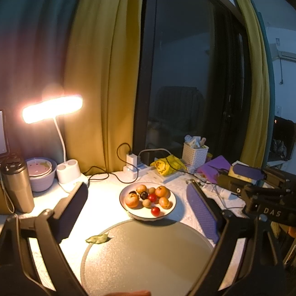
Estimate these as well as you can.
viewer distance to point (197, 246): 27.4 cm
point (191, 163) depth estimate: 64.2 cm
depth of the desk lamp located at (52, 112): 26.5 cm
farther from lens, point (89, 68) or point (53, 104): point (89, 68)
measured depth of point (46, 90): 34.5 cm
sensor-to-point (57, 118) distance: 39.7 cm
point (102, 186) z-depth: 48.4 cm
